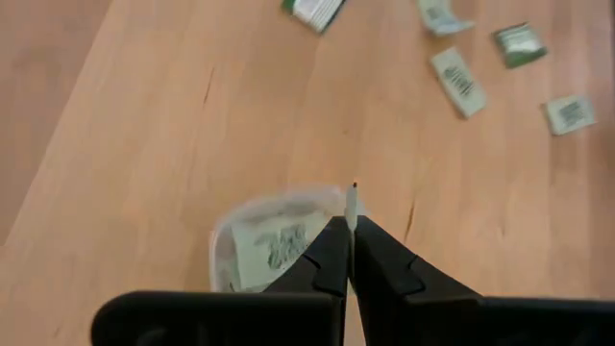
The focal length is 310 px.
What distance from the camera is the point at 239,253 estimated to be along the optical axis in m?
0.15

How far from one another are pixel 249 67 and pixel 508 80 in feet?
0.79

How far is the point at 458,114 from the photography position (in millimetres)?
264

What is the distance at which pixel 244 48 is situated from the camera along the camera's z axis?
220mm

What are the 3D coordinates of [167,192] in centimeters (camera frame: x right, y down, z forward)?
(-8.6, 1.0, 18.6)

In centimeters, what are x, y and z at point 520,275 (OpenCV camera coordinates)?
(17.0, 8.0, 24.9)

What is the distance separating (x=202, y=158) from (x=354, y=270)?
0.14m

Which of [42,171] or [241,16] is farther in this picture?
[241,16]

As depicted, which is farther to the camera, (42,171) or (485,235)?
(485,235)

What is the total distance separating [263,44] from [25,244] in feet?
0.61

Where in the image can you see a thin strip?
(352, 200)

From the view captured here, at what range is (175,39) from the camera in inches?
8.16

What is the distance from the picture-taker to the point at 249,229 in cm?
15.6

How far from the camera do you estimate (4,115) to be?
170 mm

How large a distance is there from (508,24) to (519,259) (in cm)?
22.6

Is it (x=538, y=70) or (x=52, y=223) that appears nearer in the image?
(x=52, y=223)

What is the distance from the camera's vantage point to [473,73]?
0.28m

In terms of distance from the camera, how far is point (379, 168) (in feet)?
0.76
